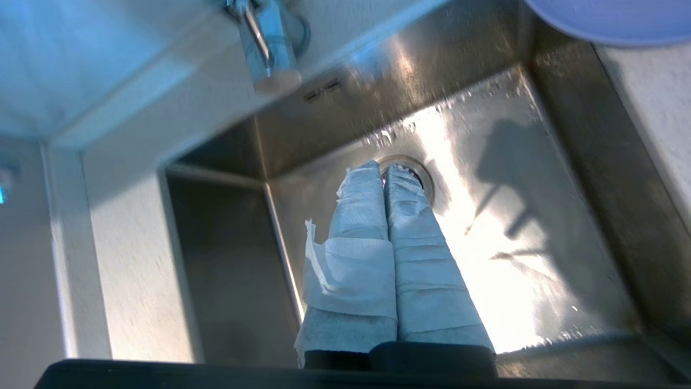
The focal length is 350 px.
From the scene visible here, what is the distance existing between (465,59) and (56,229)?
24.33 inches

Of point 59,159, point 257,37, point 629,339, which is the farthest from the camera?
point 59,159

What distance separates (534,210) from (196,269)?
473mm

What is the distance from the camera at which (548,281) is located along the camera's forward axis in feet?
1.508

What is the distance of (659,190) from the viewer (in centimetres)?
26.6

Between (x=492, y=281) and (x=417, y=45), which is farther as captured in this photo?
(x=492, y=281)

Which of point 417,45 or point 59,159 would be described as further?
point 59,159

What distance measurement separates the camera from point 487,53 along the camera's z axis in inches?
17.58

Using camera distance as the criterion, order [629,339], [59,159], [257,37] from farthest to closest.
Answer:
[59,159]
[629,339]
[257,37]

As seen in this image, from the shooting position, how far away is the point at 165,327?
0.452m

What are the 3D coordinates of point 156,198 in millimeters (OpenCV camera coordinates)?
(-261, 3, 476)

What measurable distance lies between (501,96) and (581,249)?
0.769 feet

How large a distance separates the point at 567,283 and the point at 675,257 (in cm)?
18.2

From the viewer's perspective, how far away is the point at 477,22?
381mm

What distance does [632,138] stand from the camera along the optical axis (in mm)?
277

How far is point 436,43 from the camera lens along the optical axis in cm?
39.5

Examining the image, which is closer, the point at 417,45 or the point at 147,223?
the point at 417,45

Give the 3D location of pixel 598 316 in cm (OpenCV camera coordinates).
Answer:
(31.4, 15.0, 43.0)

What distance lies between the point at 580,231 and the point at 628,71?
0.798ft

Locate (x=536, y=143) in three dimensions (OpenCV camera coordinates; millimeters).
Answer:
(262, -71, 479)

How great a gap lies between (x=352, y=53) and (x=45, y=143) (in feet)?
1.555

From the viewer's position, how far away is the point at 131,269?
1.611 feet

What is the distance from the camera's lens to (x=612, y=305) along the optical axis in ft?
1.395
